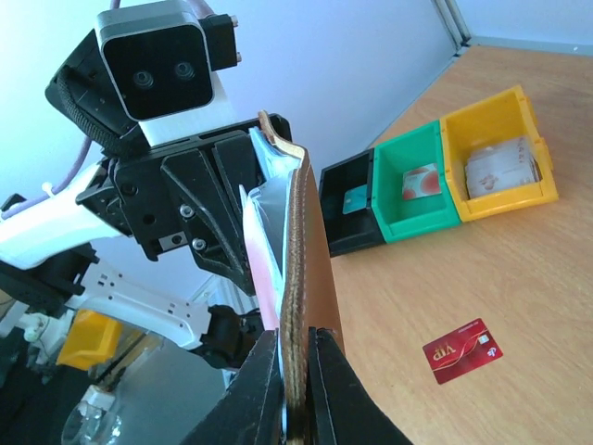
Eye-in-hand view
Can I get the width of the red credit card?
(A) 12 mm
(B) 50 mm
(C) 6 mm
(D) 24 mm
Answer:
B
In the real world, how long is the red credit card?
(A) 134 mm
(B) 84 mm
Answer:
B
